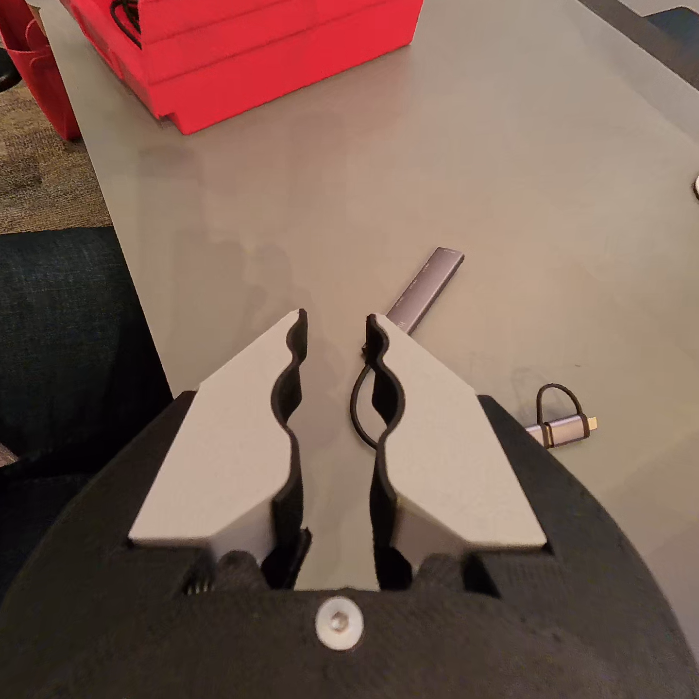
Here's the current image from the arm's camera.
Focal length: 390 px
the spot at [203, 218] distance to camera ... 30.2 cm
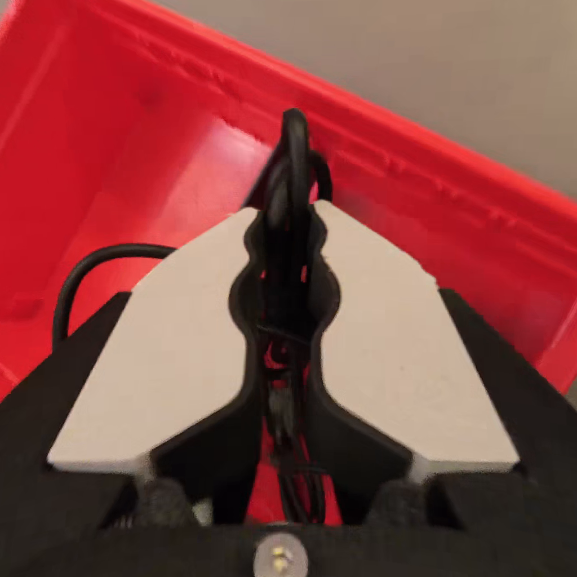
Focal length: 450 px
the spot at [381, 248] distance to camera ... 10.6 cm
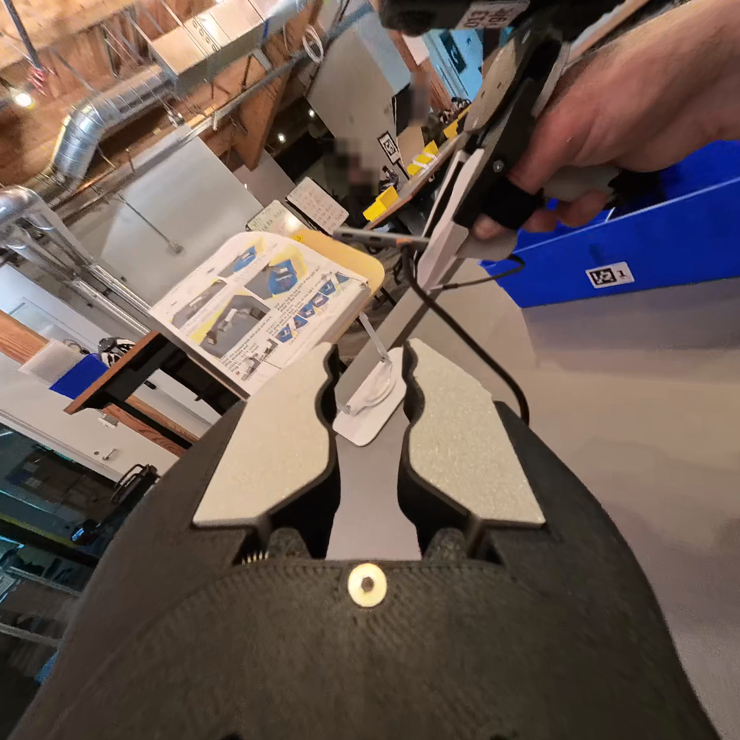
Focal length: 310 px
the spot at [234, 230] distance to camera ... 441.8 cm
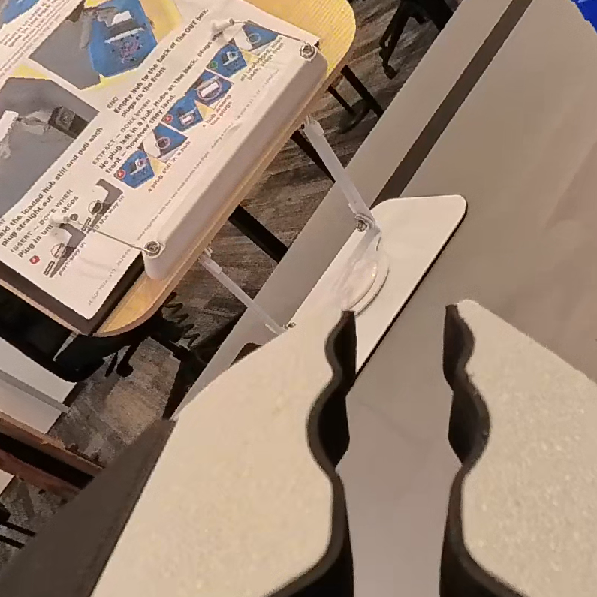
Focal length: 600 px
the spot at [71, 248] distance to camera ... 48.1 cm
